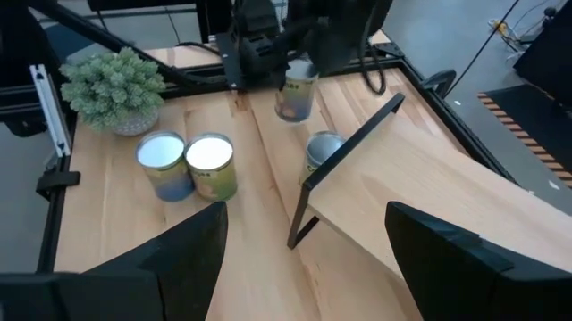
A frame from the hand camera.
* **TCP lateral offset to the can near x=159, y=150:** 19 cm left
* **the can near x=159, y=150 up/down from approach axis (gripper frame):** 7 cm down
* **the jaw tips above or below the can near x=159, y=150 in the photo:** below
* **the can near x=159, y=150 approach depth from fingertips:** 29 cm
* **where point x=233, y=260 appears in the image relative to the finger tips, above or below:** below
